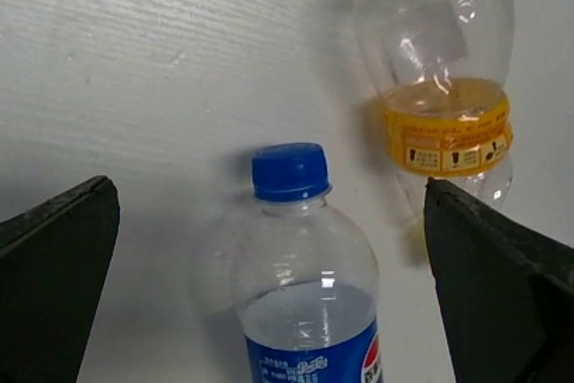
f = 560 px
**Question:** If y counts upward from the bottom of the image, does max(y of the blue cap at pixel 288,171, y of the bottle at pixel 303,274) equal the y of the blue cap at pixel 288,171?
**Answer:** Yes

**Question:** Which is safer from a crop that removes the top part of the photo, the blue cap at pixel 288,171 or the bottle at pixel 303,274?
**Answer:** The bottle

